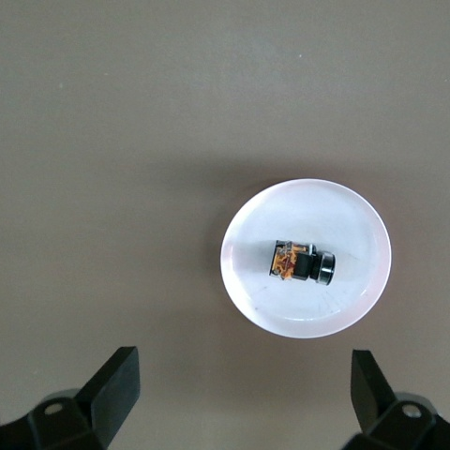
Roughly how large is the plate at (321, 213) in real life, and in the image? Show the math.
Real span ≈ 18.5 cm
Edges: (220, 258), (390, 258)
Span in pixels = 390 − 220 = 170 px
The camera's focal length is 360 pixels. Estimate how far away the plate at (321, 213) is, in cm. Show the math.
Distance from the camera = focal length × real span ÷ span in pixels = 360 × 18.5 ÷ 170 = 39.2 cm
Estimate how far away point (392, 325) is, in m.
0.433
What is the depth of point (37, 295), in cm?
42.0
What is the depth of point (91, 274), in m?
0.413
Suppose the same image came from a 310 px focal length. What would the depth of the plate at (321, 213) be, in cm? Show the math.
Distance from the camera = focal length × real span ÷ span in pixels = 310 × 18.5 ÷ 170 = 33.7 cm
